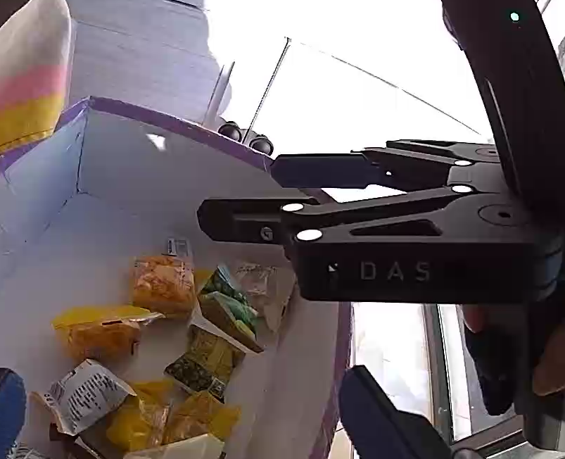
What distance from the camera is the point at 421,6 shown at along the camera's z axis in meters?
0.357

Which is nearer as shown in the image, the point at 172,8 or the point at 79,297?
the point at 79,297

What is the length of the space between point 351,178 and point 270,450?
0.621ft

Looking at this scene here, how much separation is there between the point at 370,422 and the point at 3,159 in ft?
0.874

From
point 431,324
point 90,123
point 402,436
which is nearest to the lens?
point 402,436

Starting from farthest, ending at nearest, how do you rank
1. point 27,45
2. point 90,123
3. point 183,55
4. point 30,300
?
point 183,55, point 90,123, point 30,300, point 27,45

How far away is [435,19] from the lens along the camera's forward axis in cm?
36.4

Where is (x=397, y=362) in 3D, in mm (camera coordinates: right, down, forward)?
(224, 242, 772)

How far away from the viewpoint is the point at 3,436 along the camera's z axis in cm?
7.7

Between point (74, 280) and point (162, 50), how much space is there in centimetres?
24.4

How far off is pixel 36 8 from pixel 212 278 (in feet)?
0.814

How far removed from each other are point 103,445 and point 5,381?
7.81 inches

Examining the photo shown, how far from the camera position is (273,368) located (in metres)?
0.345

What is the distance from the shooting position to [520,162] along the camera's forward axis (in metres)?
0.111

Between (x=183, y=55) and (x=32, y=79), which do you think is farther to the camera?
(x=183, y=55)

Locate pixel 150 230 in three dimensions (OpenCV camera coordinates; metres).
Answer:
(-0.120, 0.000, 0.386)

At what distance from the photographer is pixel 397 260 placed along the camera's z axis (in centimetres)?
11.3

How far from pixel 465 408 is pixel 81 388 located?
30.14 inches

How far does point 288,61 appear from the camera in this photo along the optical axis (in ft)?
1.350

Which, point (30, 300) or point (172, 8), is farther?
point (172, 8)

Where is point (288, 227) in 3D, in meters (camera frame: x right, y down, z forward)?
(0.002, -0.001, 0.140)

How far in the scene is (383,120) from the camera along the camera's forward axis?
0.451 m

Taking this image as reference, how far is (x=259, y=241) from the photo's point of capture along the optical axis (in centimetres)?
15.9
